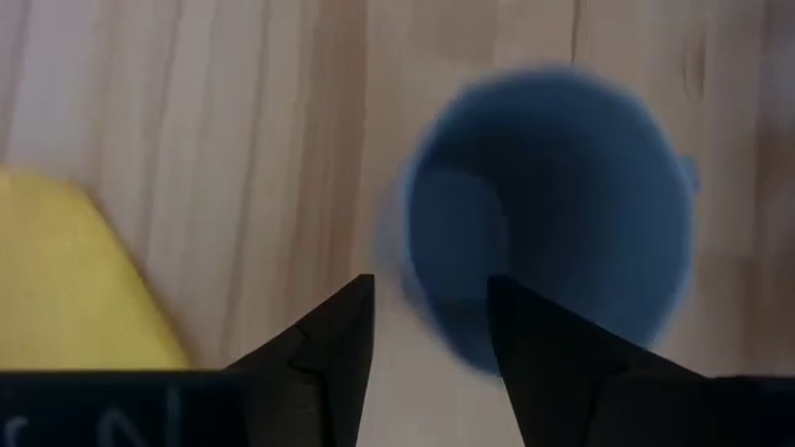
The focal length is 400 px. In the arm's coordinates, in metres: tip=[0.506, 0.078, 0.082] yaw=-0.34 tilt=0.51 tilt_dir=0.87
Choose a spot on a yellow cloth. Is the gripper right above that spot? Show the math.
Yellow cloth: at (81, 317)
Spot straight below the gripper: (388, 290)
Error right in the image: about -0.122 m
Error up in the image: about -0.009 m
Image right, in the arm's axes = (cos(yaw), sin(yaw)) = (cos(-0.34), sin(-0.34)) = (0.943, -0.333)
Image up, in the arm's axes = (-sin(yaw), cos(yaw)) = (0.333, 0.943)
Move = error right * image right + error up * image up = -0.122 * (0.943, -0.333) + (-0.009) * (0.333, 0.943) = (-0.118, 0.032) m
Target = tip + move = (0.506, 0.078) + (-0.118, 0.032) = (0.388, 0.110) m
Distance to move = sqrt((-0.118)^2 + 0.032^2) = 0.122 m
Lined up (within 0.02 m)? 0.122 >= 0.02, so no
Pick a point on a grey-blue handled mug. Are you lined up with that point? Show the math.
Grey-blue handled mug: at (542, 193)
Spot straight below the gripper: (388, 290)
Error right in the image: about 0.061 m
Error up in the image: about 0.042 m
Image right, in the arm's axes = (cos(yaw), sin(yaw)) = (cos(-0.34), sin(-0.34)) = (0.943, -0.333)
Image up, in the arm's axes = (-sin(yaw), cos(yaw)) = (0.333, 0.943)
Move = error right * image right + error up * image up = 0.061 * (0.943, -0.333) + 0.042 * (0.333, 0.943) = (0.072, 0.019) m
Target = tip + move = (0.506, 0.078) + (0.072, 0.019) = (0.578, 0.097) m
Distance to move = sqrt(0.072^2 + 0.019^2) = 0.074 m
Lined up (within 0.02 m)? 0.074 >= 0.02, so no
